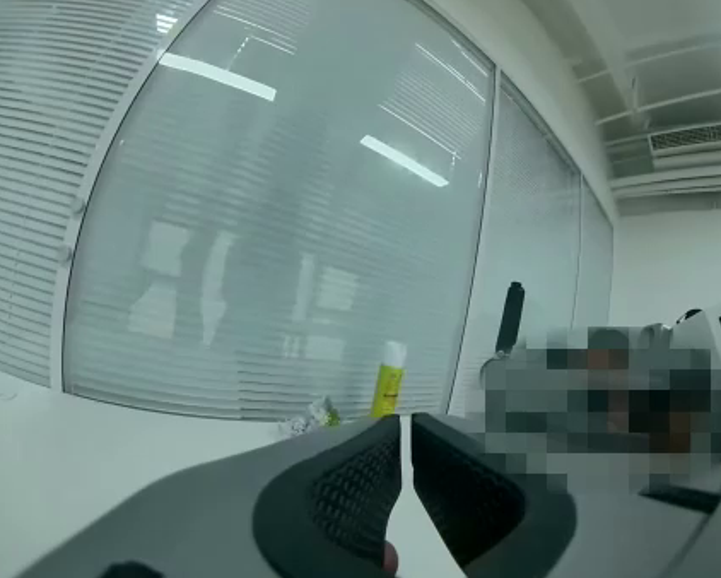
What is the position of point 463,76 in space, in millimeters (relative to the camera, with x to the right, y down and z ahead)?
(394, -883, 830)

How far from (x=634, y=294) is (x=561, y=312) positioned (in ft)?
4.960

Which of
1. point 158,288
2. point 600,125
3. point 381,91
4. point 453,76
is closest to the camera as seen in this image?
point 158,288

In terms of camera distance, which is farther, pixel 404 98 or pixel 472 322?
pixel 472 322

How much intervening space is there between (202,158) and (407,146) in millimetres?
553

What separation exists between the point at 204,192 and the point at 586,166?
2.409 metres

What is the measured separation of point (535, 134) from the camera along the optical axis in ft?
3.579

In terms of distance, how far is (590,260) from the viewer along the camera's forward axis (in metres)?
1.473

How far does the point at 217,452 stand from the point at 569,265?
182.1 cm

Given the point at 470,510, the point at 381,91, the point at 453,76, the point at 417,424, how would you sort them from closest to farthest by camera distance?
the point at 470,510, the point at 417,424, the point at 381,91, the point at 453,76

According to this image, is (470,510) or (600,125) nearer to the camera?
(470,510)

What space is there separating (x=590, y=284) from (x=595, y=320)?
1.168 feet

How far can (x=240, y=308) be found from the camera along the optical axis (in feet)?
1.798

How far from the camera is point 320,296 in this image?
626 millimetres

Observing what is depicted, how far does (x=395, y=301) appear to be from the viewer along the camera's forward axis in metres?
0.719

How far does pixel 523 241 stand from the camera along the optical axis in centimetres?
100.7

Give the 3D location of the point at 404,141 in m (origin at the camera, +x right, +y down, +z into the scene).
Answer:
(0.122, -0.449, 0.712)

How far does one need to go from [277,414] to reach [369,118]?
819 mm

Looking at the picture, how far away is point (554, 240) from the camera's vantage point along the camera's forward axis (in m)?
1.159

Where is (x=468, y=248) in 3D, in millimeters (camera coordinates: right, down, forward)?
(376, -143, 843)

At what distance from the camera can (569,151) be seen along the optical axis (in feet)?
4.223

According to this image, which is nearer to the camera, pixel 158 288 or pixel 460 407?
pixel 158 288

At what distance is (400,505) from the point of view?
353 millimetres
